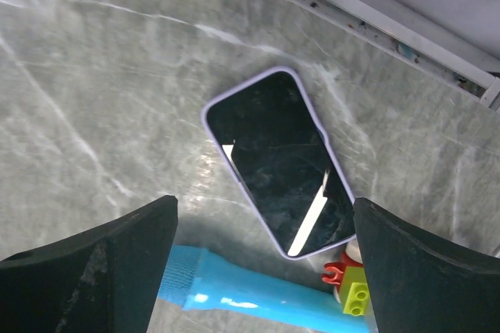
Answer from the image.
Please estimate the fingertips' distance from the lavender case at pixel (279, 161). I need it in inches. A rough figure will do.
3
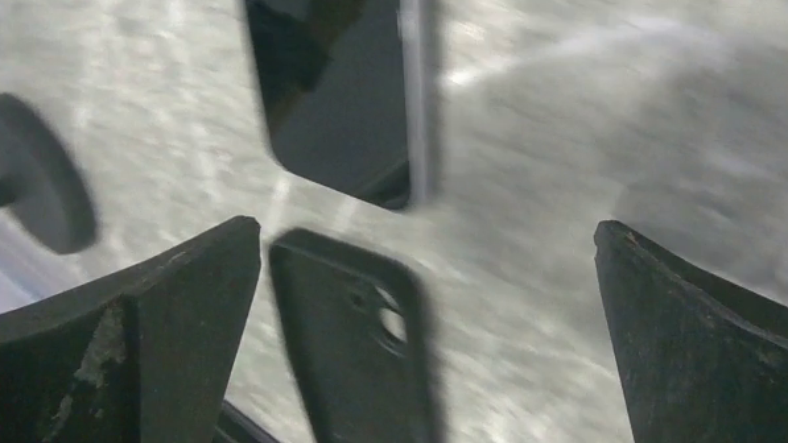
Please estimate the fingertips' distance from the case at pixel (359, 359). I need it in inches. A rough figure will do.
5
